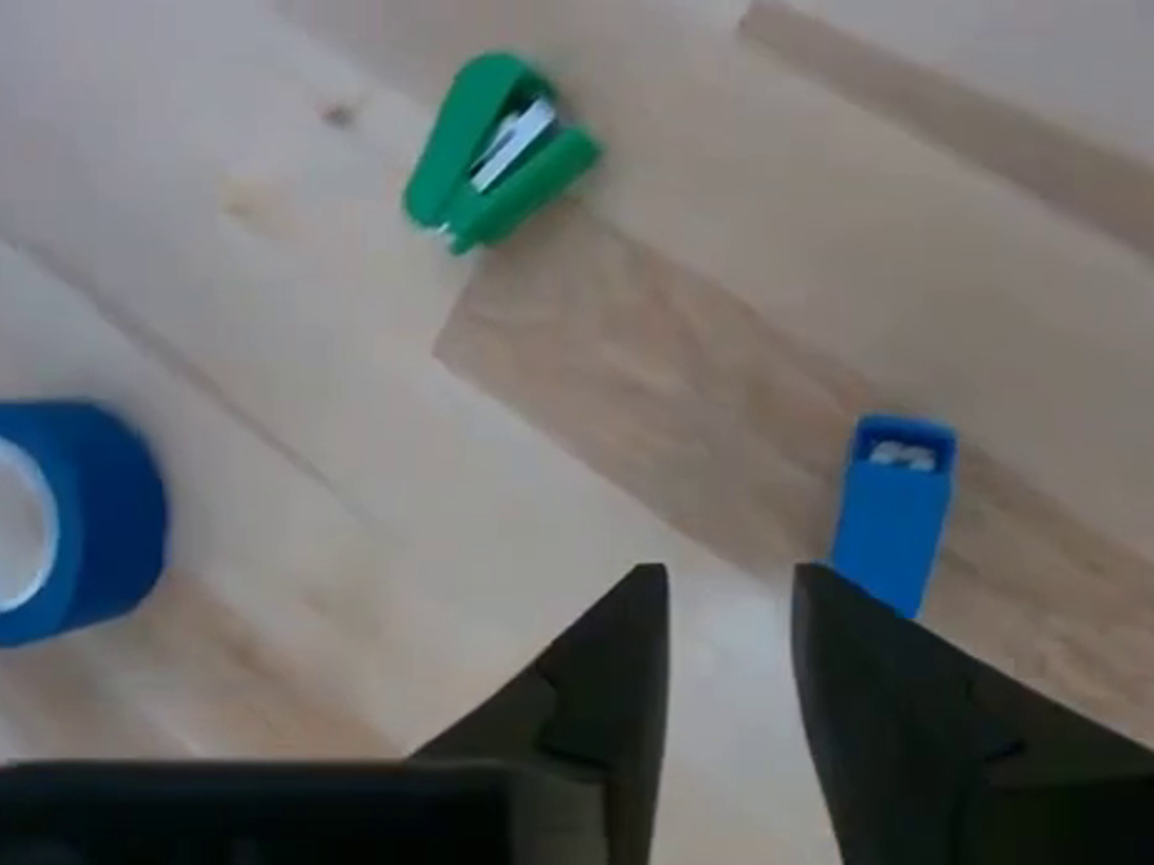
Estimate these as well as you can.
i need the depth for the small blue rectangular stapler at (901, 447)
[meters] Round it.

0.14 m.

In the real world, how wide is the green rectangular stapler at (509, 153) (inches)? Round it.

1 in.

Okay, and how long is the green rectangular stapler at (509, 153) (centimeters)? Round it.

4 cm.

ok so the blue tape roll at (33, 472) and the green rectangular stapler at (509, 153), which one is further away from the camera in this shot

The blue tape roll.

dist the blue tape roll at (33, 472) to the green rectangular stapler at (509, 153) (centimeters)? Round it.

14 cm.

